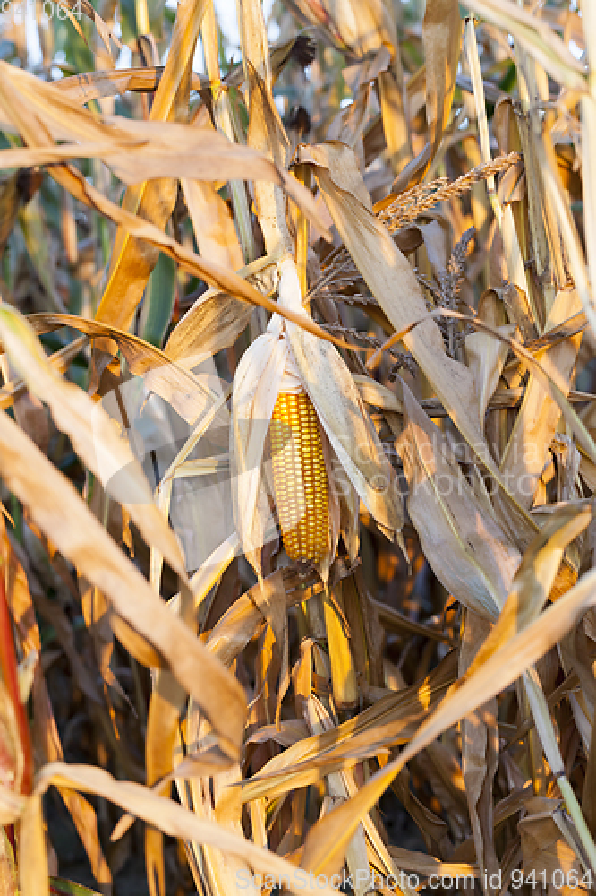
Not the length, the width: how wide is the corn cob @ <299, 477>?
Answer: about 2 in
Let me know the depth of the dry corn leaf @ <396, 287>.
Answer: about 28 in
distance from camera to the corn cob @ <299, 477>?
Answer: about 28 in
